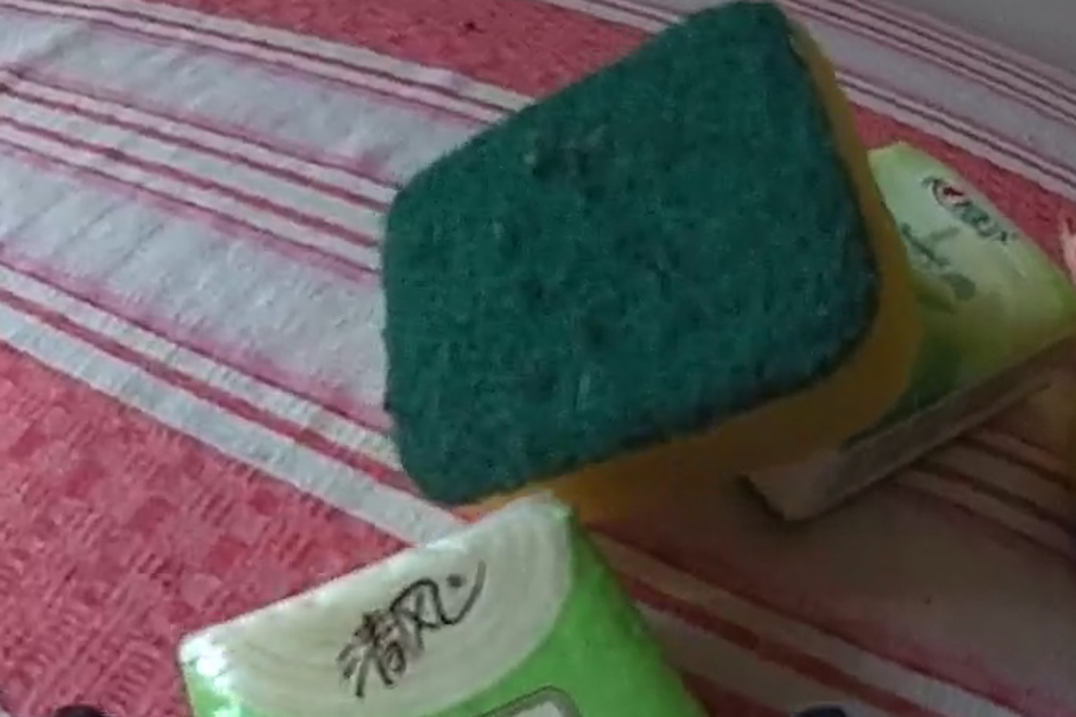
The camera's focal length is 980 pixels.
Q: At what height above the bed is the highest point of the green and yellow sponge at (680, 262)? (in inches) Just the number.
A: 2.6
